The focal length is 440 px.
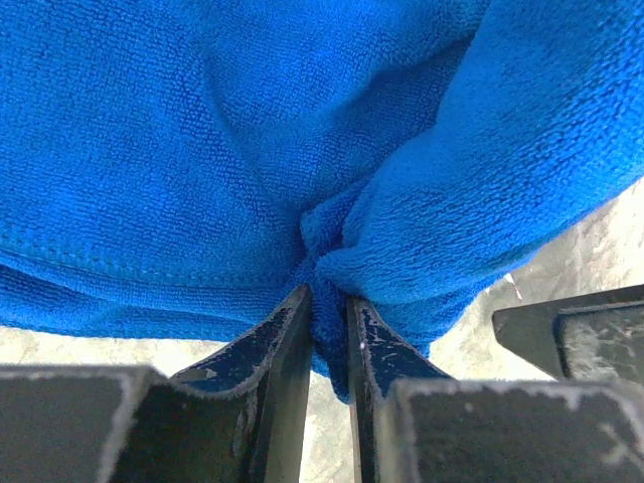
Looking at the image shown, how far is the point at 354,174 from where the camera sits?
0.14m

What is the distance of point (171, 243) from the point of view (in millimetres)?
130

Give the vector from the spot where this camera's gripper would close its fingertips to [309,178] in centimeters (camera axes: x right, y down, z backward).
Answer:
(-0.7, -3.8, 1.1)

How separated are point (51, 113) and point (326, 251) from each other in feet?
0.27

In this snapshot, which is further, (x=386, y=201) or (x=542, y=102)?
(x=386, y=201)

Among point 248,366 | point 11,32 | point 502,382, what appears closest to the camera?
point 502,382

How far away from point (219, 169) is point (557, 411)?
11.2cm

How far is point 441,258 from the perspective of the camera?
106 mm

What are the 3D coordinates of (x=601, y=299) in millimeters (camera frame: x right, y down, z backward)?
(105, 22, -156)

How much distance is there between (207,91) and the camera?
0.399 feet

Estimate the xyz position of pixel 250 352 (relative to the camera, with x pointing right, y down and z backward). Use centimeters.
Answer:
(-1.4, 2.2, -8.9)

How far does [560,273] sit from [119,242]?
18.8cm

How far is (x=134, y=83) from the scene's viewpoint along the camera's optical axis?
0.381 ft

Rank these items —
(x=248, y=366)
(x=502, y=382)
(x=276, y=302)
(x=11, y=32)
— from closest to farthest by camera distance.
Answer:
(x=502, y=382) → (x=248, y=366) → (x=11, y=32) → (x=276, y=302)

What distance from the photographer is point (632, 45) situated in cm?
7.4

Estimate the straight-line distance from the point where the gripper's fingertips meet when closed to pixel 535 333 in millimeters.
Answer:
81

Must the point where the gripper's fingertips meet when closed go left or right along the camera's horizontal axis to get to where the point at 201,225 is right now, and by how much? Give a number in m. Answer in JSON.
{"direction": "left", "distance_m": 0.038}

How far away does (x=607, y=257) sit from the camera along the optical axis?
0.683 feet

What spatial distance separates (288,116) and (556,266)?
0.15 metres

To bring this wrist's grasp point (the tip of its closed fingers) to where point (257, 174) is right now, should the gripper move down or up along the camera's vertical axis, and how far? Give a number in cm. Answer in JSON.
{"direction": "up", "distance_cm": 3.9}

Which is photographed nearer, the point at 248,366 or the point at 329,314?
the point at 248,366

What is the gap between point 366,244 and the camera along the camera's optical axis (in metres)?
0.12

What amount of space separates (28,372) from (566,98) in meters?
0.09

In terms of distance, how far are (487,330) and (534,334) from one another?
3.5 cm

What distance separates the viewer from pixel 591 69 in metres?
0.08

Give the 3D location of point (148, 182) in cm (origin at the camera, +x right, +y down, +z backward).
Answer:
(-4.8, -1.7, -12.5)

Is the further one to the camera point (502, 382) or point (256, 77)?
point (256, 77)
